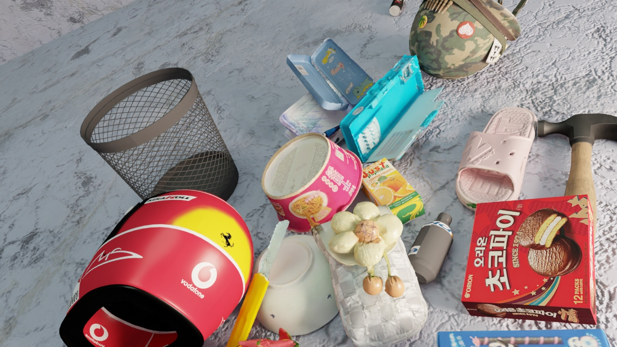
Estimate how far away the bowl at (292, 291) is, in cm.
64.0
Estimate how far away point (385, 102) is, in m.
0.766
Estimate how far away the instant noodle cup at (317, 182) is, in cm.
75.1
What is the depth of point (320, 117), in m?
0.869
